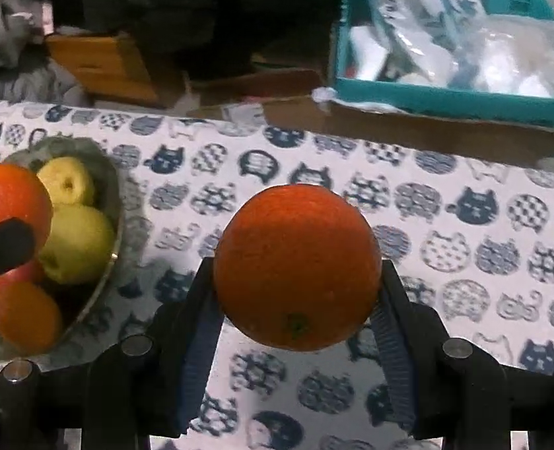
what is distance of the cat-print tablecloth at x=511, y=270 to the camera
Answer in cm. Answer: 31.0
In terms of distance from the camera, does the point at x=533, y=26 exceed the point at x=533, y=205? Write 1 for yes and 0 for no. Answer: 1
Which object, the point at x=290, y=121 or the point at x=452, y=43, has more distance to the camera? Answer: point at x=290, y=121
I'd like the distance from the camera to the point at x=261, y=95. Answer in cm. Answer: 76.4
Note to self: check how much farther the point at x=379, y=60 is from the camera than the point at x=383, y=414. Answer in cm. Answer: 23.9
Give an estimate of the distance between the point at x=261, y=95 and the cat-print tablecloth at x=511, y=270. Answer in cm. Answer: 59.0
